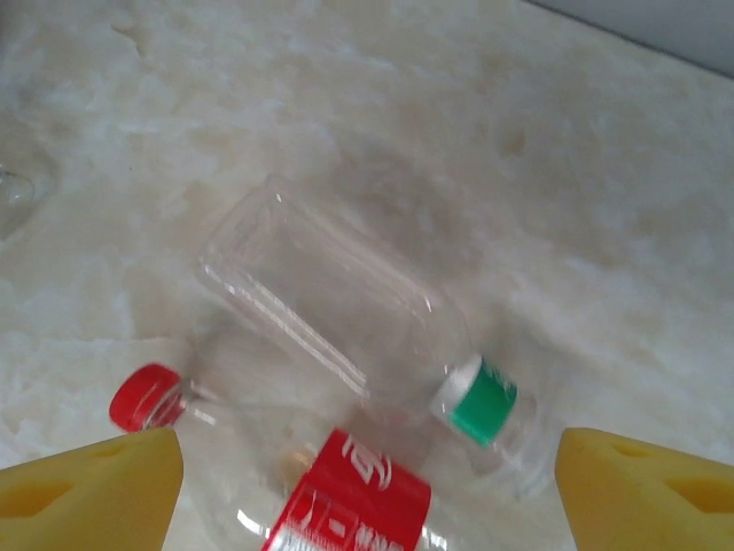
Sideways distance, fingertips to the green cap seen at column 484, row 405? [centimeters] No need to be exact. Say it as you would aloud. Four centimetres right.
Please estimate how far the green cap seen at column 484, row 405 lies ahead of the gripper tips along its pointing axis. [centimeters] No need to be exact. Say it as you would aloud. Seven centimetres.
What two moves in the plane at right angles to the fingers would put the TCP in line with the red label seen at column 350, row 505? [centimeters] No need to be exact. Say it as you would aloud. One centimetre left / seven centimetres down.
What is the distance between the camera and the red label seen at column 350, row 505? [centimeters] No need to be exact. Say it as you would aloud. Sixteen centimetres.
